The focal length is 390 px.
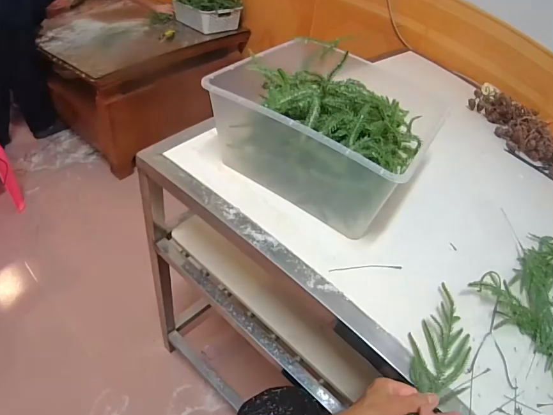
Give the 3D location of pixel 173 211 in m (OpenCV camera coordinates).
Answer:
(-0.200, 0.006, 0.750)

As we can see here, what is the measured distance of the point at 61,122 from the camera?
1846 mm

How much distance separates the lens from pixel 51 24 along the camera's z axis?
1766 mm

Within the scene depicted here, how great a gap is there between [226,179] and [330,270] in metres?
0.21

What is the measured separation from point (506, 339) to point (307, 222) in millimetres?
334

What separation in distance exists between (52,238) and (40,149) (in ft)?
2.12

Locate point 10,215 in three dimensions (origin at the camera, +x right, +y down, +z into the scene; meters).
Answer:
(-1.140, -0.006, 1.421)

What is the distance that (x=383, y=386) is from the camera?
0.37 metres

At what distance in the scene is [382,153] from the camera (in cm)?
50.7

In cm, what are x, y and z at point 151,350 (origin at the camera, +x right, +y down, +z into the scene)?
(-39.5, 45.3, 114.2)

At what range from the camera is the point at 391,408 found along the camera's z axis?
1.123ft

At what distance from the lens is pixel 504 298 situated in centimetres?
48.8

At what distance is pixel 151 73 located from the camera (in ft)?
4.65

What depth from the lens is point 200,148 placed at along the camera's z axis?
632mm

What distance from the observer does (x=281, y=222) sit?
1.761 feet
